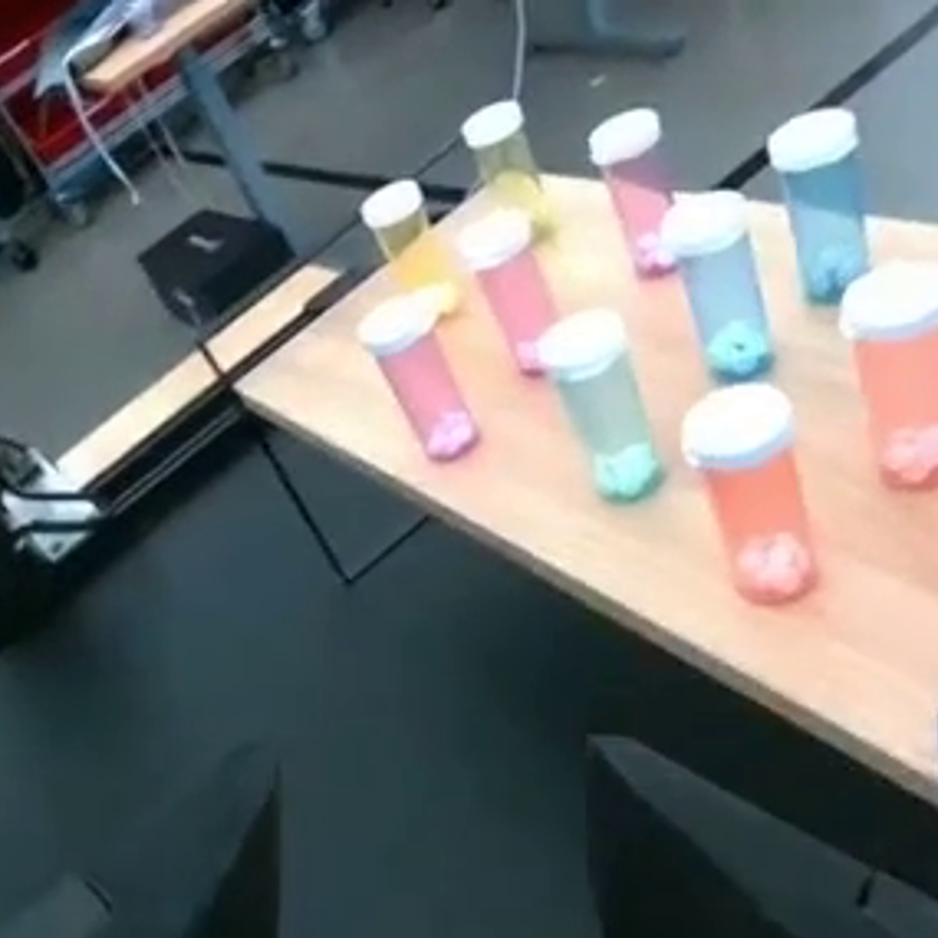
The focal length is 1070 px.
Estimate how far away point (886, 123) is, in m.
2.382
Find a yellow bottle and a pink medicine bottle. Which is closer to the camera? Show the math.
Yellow bottle: at (393, 212), depth ≈ 46.5 cm
Pink medicine bottle: at (735, 426), depth ≈ 26.8 cm
Depths: 26.8 < 46.5
Closer to the camera: pink medicine bottle
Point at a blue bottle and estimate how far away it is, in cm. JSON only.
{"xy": [817, 143], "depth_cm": 34.4}
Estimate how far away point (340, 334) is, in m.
0.531
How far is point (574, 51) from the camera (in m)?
3.366
